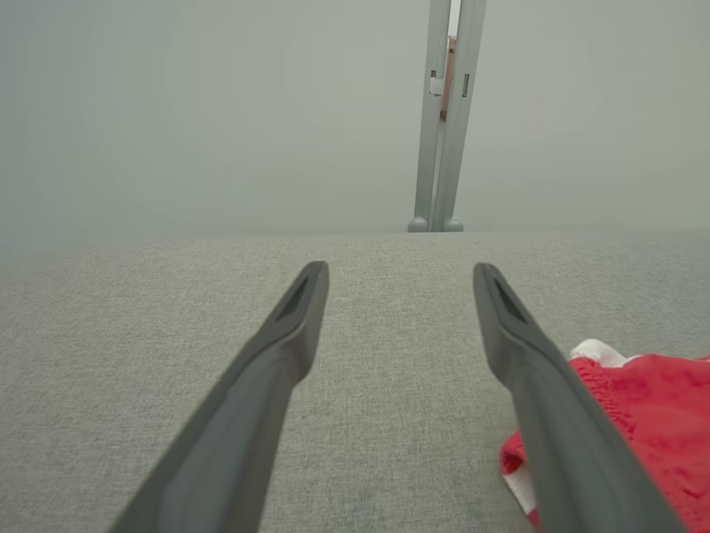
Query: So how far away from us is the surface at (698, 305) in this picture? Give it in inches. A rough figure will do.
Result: approx. 11 inches
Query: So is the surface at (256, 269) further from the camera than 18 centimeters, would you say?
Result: yes
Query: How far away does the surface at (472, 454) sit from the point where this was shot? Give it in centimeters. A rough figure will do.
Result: approx. 18 centimeters
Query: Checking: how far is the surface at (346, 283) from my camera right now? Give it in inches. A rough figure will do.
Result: approx. 12 inches
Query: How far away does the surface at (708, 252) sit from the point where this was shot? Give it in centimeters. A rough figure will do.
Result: approx. 35 centimeters
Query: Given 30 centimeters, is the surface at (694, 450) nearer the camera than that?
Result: yes
